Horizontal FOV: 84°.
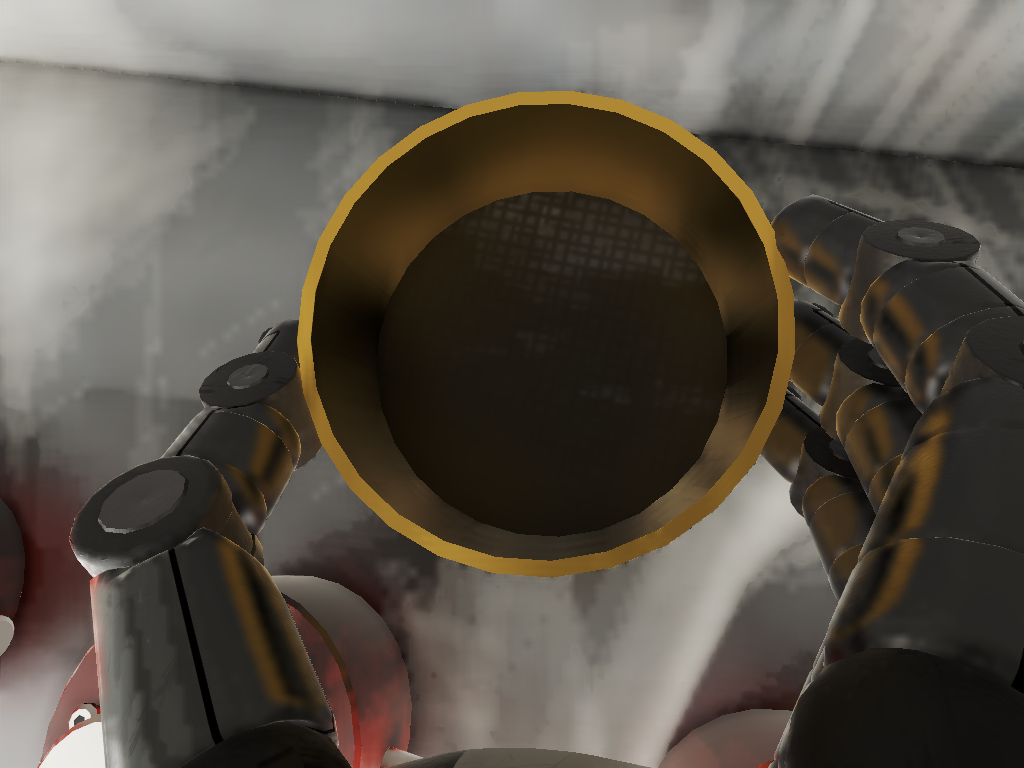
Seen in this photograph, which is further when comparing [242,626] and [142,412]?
[142,412]

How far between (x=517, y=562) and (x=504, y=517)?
0.131ft

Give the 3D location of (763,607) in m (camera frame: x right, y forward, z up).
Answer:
(0.077, 0.176, -0.068)

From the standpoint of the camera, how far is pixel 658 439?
14.7cm

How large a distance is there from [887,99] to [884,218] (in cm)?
4.0

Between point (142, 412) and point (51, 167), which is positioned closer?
point (142, 412)

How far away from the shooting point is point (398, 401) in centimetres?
15.7

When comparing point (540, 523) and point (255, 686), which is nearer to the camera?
point (255, 686)

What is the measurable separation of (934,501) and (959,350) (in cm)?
2.8

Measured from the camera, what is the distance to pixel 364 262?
0.457ft

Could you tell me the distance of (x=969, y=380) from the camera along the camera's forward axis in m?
0.066

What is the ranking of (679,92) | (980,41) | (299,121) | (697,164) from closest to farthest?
(697,164) < (980,41) < (679,92) < (299,121)

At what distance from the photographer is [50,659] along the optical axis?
19.6 centimetres

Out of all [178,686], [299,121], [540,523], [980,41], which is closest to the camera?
[178,686]

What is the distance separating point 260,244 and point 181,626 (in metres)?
0.201

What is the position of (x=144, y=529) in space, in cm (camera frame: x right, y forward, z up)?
(-5.4, 8.4, -2.1)

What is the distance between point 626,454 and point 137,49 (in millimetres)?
287

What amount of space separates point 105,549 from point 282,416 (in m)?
0.038

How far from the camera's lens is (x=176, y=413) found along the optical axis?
0.720 ft

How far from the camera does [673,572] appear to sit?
18.2 centimetres

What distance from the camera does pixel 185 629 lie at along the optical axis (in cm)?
6.9

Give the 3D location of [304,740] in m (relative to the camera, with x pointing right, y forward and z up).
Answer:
(-0.023, 0.063, -0.039)

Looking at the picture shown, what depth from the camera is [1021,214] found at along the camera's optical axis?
0.669ft
